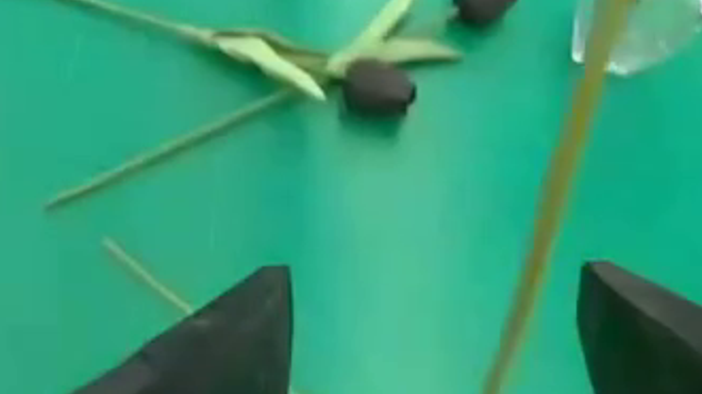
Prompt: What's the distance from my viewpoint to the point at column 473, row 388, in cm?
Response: 40.9 cm

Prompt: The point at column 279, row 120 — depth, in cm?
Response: 46.5 cm

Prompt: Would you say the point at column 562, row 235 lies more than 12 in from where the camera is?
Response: yes

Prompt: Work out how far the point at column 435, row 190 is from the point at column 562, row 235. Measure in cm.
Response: 8.8 cm

